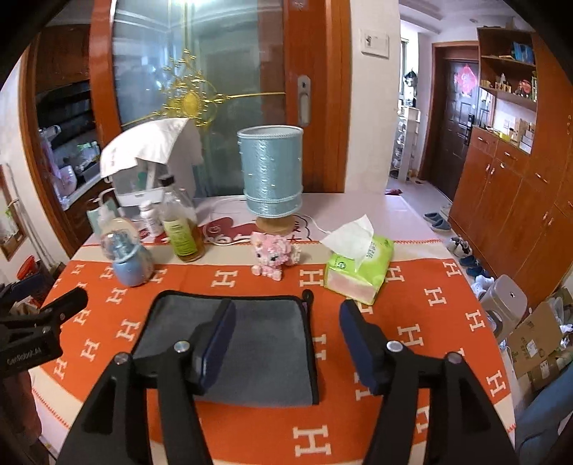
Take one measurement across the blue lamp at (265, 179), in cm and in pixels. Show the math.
Real span ≈ 12.3 cm
Endpoints: (244, 179), (301, 179)
Span in pixels = 301 − 244 = 57 px
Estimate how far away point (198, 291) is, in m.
0.402
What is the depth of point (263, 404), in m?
0.237
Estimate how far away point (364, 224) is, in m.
0.428
